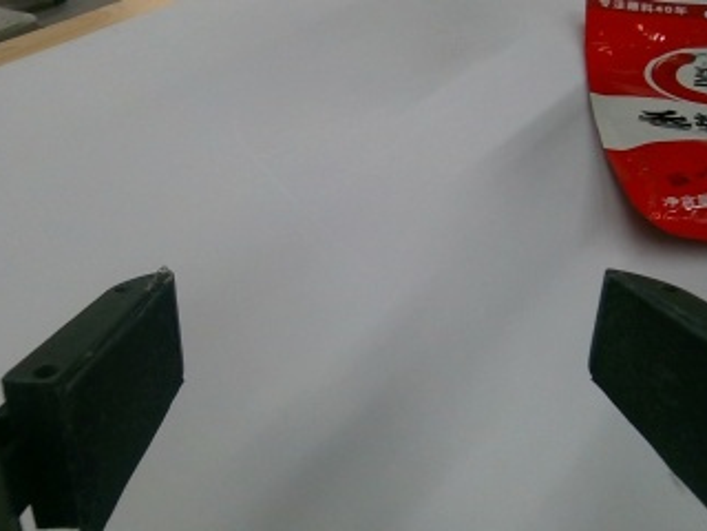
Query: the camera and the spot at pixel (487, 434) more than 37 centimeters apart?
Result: Nope.
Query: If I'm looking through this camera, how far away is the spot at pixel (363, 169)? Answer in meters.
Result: 0.248
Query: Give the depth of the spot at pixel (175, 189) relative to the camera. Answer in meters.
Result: 0.241
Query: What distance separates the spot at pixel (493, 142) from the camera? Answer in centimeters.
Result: 25.9
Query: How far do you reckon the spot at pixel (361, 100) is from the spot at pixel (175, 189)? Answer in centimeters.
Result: 12.1
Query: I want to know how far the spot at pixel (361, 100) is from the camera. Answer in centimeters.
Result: 28.6
